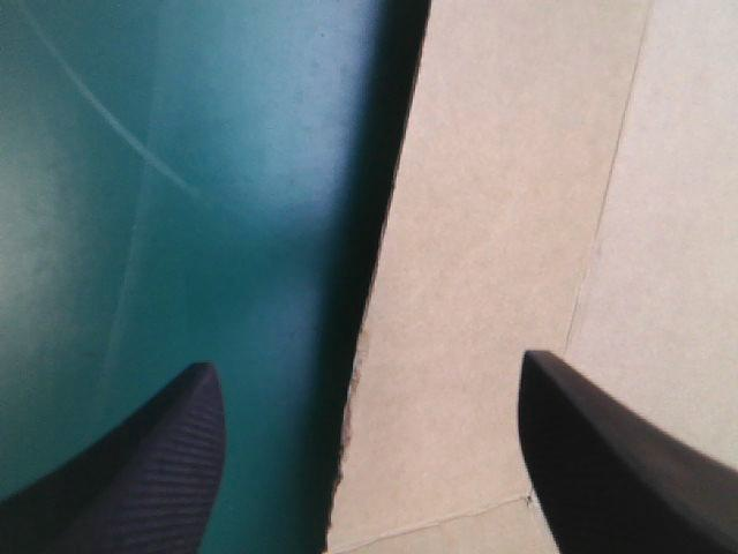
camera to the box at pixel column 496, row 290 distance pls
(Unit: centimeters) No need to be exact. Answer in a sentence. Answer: Along the camera's viewing axis, the box at pixel column 496, row 290 is 21 centimetres out.
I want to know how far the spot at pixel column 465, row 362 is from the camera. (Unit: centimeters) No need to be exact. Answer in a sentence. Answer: The depth of the spot at pixel column 465, row 362 is 21 centimetres.
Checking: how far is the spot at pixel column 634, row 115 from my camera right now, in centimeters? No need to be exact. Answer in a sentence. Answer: The distance from the camera to the spot at pixel column 634, row 115 comes out to 22 centimetres.
